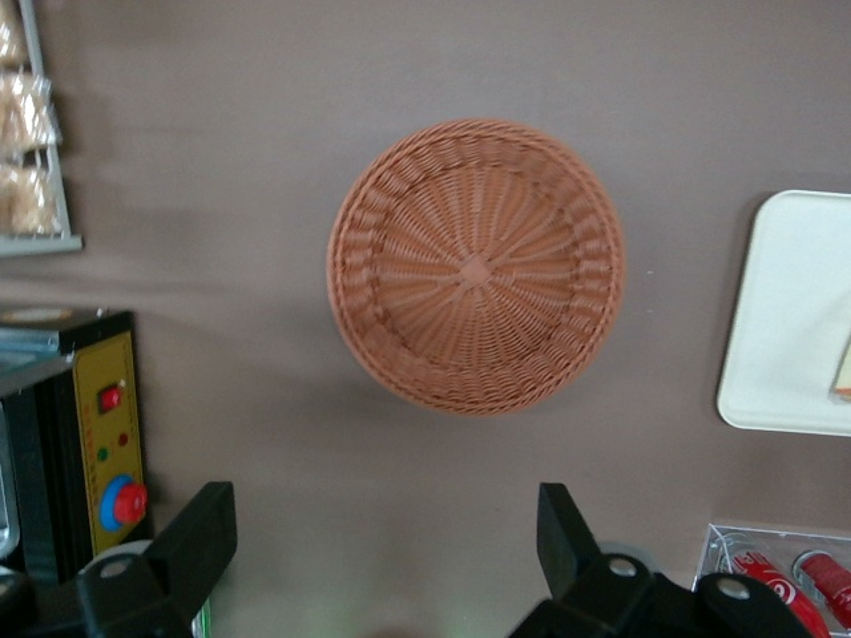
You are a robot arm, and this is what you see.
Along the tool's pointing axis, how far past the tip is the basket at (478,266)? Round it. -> I'd say 0.40 meters.
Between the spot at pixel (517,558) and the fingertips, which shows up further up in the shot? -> The fingertips are further up in the shot.
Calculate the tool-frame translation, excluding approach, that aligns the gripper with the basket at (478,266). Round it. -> Go 0.07 meters to the right and 0.05 meters up.
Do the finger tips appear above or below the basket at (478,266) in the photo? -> The finger tips appear below the basket at (478,266) in the photo.
